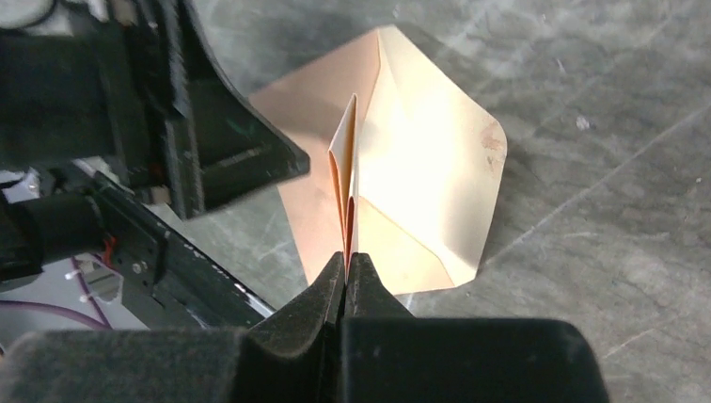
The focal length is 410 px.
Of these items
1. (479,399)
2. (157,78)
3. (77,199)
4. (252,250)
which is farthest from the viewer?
(77,199)

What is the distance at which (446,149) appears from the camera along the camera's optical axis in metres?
0.234

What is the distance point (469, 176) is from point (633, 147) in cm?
8.0

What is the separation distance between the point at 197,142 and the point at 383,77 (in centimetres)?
11.3

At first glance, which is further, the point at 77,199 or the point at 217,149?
the point at 77,199

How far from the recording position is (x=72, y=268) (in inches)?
18.78

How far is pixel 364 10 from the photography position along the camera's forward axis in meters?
0.241

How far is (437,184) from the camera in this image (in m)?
0.241

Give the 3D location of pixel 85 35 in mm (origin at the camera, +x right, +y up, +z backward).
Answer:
(-113, 69, -174)

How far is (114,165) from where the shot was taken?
20.1 cm

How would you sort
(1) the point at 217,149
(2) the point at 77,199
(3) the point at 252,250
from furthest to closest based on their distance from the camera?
(2) the point at 77,199 > (3) the point at 252,250 > (1) the point at 217,149

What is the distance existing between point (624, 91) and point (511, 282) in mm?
114

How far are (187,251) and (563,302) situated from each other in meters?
0.310

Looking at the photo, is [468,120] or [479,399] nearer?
[479,399]

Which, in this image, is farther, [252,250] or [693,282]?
[252,250]

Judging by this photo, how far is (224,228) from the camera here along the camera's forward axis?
344mm

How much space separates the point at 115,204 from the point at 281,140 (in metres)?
0.258

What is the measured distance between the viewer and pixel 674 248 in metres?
0.189

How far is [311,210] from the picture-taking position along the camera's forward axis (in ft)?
0.956

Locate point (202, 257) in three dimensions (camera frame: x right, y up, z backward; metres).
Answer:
(-0.136, -0.050, -0.366)

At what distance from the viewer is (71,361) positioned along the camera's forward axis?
0.032 meters

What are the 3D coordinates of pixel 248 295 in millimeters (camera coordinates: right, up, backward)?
(-90, -79, -346)
